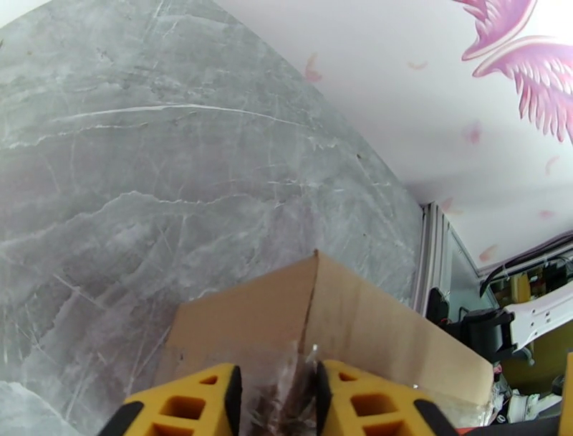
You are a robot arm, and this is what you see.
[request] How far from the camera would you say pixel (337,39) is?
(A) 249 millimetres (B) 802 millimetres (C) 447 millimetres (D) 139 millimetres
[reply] C
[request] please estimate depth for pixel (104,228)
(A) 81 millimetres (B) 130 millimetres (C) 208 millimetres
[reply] C
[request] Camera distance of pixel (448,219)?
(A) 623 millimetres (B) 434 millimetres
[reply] A
